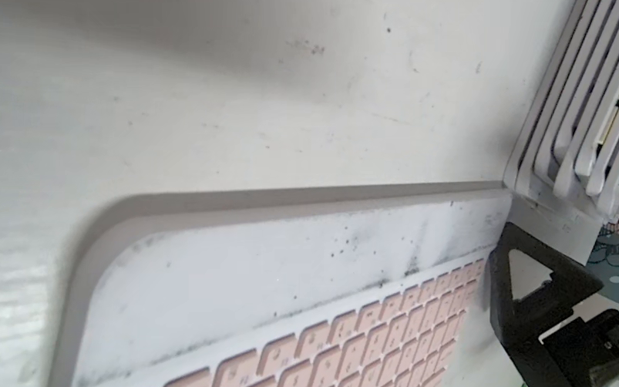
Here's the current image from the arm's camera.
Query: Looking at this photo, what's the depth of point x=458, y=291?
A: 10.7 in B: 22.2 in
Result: A
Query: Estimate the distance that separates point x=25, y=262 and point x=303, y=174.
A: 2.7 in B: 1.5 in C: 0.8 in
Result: A
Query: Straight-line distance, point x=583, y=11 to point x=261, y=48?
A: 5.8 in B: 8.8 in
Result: B
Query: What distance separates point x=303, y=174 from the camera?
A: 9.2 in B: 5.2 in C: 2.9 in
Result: B
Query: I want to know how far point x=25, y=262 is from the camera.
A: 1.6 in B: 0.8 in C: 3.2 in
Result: C
